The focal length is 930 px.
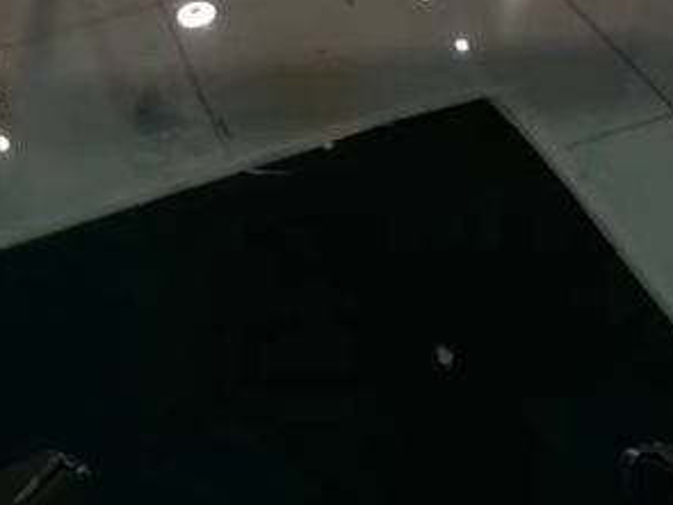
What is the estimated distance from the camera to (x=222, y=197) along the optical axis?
1128 millimetres

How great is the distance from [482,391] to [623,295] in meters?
0.199

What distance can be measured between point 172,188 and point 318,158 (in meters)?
0.182

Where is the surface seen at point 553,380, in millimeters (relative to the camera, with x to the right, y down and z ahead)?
(214, 128, 933)

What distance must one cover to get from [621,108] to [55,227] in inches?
27.88

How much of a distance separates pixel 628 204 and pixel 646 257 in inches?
3.21

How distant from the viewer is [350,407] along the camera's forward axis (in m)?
0.918

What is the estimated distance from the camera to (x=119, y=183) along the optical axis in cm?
115.6

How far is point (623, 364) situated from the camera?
3.102 ft

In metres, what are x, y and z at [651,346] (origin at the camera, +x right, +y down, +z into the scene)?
(0.318, 0.096, 0.960)

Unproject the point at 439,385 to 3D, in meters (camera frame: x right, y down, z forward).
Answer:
(0.101, 0.132, 0.932)

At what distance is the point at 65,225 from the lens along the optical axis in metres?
1.107

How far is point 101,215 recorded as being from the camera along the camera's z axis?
3.666ft

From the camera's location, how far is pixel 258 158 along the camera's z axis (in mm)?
1175

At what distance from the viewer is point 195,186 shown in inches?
45.13

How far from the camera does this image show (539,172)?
1.137 meters
